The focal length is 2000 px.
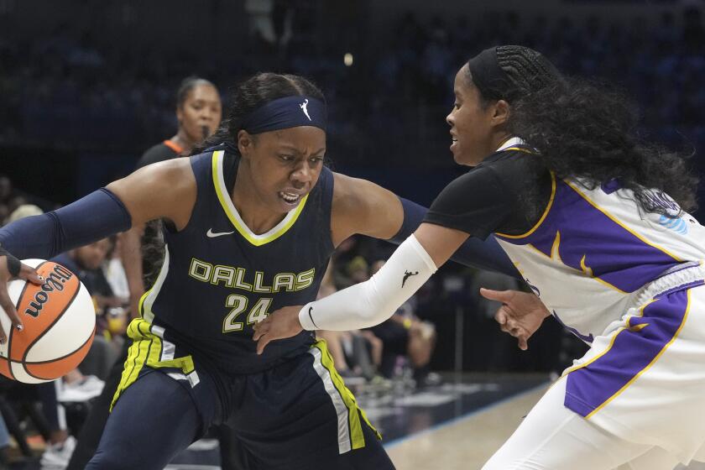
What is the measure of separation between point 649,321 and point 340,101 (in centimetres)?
2552

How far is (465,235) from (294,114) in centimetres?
111

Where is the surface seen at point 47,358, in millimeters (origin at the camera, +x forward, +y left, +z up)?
(6371, 971, -394)

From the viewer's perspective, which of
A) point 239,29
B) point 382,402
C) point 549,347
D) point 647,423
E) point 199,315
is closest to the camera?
point 647,423

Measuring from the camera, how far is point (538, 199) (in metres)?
5.16

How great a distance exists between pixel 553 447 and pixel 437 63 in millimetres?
27967

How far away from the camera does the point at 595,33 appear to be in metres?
33.4

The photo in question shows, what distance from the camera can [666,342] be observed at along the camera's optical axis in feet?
16.1

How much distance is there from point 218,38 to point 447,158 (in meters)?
6.18

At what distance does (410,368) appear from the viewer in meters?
22.9

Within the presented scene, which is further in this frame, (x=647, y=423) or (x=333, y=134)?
(x=333, y=134)

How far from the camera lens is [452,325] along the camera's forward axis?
85.4 ft

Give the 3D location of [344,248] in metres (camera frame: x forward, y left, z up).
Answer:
(27.08, 0.11, -0.18)

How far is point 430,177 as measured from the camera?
3041cm

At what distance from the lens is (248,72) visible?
31.3 m

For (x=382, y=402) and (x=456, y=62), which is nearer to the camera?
(x=382, y=402)

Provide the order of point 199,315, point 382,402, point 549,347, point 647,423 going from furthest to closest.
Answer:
point 549,347, point 382,402, point 199,315, point 647,423

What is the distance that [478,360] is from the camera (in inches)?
1038

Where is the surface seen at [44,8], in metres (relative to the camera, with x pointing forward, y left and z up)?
(34.31, 5.28, 3.88)

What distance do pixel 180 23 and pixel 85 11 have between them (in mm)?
1693

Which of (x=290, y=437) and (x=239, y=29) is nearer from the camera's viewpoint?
(x=290, y=437)

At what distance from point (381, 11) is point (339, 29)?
2609mm

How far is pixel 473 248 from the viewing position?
6691 mm
